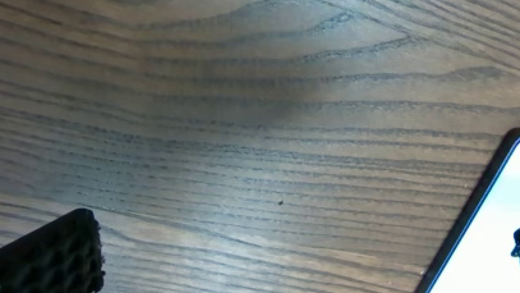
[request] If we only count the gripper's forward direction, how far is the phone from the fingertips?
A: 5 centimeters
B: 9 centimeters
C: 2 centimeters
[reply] B
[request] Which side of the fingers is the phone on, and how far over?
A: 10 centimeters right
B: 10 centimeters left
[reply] A
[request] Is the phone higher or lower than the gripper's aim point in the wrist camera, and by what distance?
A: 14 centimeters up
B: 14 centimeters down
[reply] B
